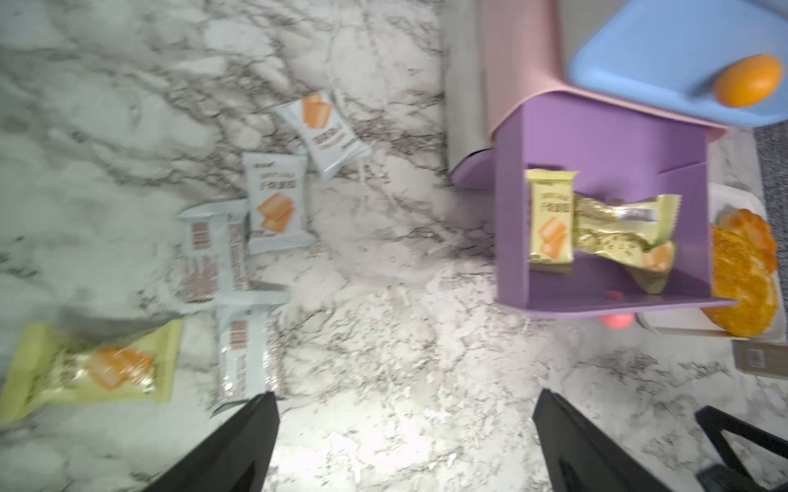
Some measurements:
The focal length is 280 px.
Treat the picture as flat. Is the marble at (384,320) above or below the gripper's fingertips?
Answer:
above
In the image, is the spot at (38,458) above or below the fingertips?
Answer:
below
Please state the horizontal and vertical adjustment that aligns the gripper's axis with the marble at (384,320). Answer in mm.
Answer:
17 to the left, then 83 down
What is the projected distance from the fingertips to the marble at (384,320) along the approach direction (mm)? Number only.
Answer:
141
